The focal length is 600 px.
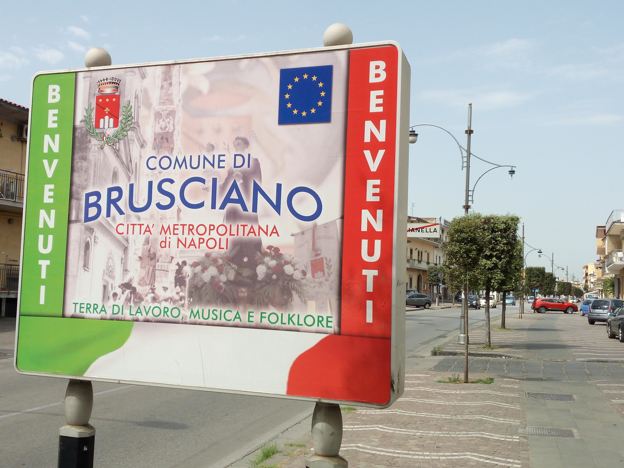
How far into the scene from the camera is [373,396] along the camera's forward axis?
2155 mm

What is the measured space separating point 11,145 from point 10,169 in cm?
100

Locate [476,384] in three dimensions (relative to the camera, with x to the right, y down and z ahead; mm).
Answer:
(3033, 2784, 11337)

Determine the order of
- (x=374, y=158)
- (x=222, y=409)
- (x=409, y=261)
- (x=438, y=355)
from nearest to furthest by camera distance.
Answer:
(x=374, y=158), (x=222, y=409), (x=438, y=355), (x=409, y=261)

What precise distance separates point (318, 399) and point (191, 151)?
1.10 meters

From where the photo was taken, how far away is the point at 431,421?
7.92 m

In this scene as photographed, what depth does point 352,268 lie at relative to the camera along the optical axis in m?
2.19

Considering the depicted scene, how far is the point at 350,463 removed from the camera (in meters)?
5.77

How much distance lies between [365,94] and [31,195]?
156 cm

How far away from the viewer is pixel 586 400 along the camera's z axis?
392 inches

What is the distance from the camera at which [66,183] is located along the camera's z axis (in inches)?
103

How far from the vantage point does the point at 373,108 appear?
7.30 feet

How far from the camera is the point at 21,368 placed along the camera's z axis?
2652 mm

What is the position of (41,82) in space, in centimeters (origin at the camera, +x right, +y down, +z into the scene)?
(-125, -70, 269)

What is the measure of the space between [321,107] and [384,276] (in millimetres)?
674

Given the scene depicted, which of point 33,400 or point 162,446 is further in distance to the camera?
point 33,400

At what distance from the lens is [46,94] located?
2684 millimetres

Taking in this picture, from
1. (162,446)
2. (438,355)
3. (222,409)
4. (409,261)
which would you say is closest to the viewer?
(162,446)

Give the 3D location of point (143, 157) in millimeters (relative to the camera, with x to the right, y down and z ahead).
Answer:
(-717, -324, 2509)

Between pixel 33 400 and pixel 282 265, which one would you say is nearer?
pixel 282 265

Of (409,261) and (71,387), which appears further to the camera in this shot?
(409,261)

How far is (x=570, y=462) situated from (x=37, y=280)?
555 centimetres

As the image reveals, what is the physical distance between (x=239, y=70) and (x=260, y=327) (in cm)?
102
